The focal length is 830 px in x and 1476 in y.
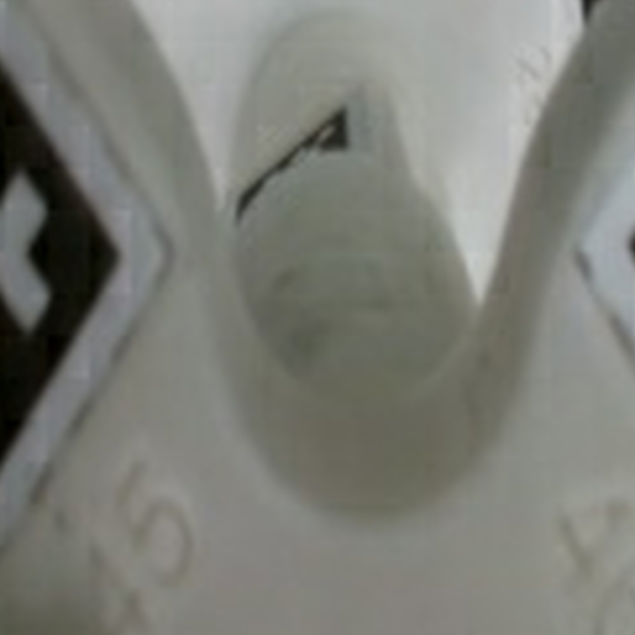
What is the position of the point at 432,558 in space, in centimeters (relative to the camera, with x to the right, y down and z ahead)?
(0.9, 1.0, 6.4)

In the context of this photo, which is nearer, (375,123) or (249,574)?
(249,574)

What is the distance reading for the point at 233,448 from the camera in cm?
6.2

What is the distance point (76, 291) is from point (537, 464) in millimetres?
35

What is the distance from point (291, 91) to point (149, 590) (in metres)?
0.09

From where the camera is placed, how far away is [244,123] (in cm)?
15.8

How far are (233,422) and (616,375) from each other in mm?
28

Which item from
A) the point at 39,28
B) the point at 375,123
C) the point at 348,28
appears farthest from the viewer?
the point at 348,28

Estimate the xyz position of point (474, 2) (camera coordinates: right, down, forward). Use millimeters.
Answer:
(31, -35, 164)

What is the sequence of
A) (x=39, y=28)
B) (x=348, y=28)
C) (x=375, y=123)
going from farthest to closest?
1. (x=348, y=28)
2. (x=375, y=123)
3. (x=39, y=28)

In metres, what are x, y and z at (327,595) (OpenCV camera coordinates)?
(0.001, 0.012, 0.065)

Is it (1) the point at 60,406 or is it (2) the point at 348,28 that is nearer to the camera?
(1) the point at 60,406

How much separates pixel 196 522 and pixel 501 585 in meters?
0.02

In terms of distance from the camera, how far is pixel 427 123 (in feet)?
0.56

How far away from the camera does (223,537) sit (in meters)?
0.06

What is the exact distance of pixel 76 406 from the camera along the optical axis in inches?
2.40

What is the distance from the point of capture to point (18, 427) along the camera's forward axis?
0.201 ft

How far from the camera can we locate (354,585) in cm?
6.5

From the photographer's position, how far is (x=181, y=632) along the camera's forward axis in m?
0.07

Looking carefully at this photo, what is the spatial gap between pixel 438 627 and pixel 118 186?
31 millimetres

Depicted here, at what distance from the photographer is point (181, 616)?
65 mm

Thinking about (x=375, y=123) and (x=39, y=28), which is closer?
(x=39, y=28)

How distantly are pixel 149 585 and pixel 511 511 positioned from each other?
0.03 metres
